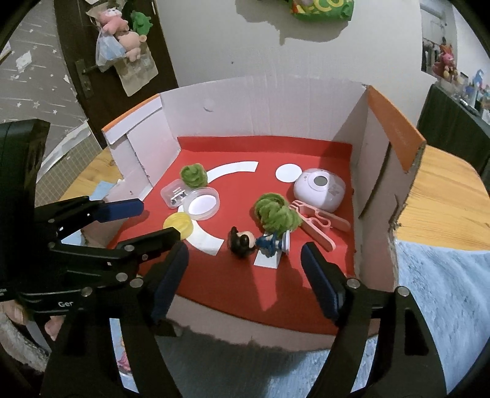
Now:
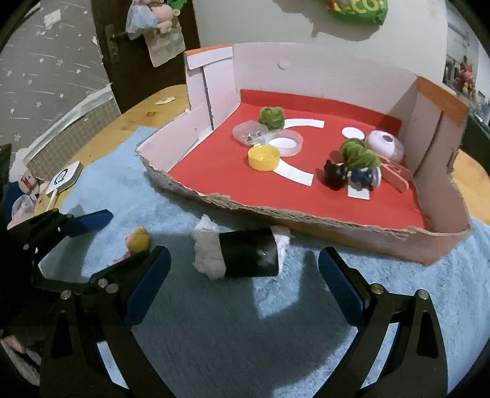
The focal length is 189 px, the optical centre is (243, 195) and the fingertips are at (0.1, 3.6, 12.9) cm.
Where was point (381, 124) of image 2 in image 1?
[326, 153]
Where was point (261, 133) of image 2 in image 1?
[185, 192]
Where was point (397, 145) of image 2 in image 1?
[333, 189]
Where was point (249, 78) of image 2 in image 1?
[183, 125]
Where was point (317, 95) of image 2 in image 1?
[251, 132]
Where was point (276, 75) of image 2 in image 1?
[206, 118]
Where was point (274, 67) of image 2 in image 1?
[202, 110]
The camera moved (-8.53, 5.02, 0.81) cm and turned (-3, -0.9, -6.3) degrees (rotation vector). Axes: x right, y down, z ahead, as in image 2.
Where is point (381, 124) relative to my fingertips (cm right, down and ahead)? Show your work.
Same point in image 1: (326, 153)
Lens distortion: too large to triangulate
Depth by eye ≈ 20.6 cm
Right of the camera ≈ 20.0 cm
Down from the camera ≈ -10.3 cm
From the fingertips = (right, down, depth) − fingertips = (20.0, -10.3, 20.6) − (0.1, 3.6, 12.9) = (19.9, -13.9, 7.7) cm
Between the fingers? no
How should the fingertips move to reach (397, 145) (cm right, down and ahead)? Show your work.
Same point in image 1: (333, 189)
Lens distortion: too large to triangulate
Depth by eye ≈ 15.4 cm
Right of the camera ≈ 17.3 cm
Down from the camera ≈ -5.6 cm
From the fingertips = (right, down, depth) − fingertips = (17.3, -5.6, 15.4) − (0.1, 3.6, 12.9) = (17.2, -9.2, 2.5) cm
Between the fingers? no
